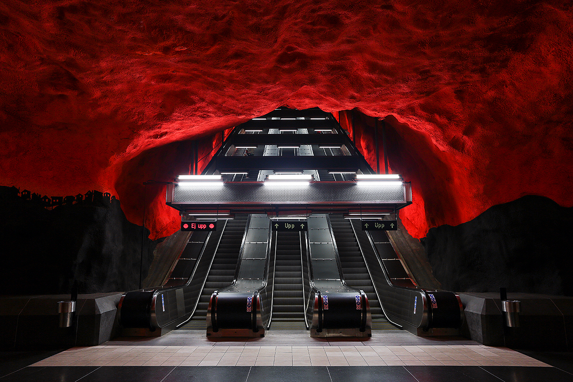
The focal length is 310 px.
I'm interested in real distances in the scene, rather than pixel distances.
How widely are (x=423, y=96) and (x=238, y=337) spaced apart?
621 centimetres

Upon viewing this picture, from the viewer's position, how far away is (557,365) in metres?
4.52

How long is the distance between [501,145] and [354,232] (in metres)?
6.89

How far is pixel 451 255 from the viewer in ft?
27.1

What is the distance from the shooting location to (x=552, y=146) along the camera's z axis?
6.11 meters

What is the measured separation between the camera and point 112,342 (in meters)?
5.93

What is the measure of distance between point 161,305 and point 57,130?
425 cm

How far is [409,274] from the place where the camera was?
10305mm

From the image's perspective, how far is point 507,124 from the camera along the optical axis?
6.14 metres

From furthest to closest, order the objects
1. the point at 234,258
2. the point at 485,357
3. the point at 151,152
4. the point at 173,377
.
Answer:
the point at 234,258
the point at 151,152
the point at 485,357
the point at 173,377

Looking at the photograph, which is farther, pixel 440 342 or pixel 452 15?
pixel 440 342

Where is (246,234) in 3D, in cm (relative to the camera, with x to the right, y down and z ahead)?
(-152, 166, 1188)

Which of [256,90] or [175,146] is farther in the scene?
[175,146]

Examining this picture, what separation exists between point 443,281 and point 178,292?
23.5 ft

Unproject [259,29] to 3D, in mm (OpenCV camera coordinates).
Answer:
(-392, -2338, 4535)

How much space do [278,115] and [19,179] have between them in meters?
10.9

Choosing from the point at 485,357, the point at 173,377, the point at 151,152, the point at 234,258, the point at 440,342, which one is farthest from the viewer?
the point at 234,258

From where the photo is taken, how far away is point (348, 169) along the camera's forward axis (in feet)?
38.1

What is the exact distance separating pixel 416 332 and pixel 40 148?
28.8 feet

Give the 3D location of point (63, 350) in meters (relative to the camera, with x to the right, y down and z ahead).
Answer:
(-3.77, 2.71, 5.31)

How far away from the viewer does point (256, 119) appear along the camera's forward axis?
1780 cm

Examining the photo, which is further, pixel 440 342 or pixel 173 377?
pixel 440 342

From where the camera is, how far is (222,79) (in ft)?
19.2
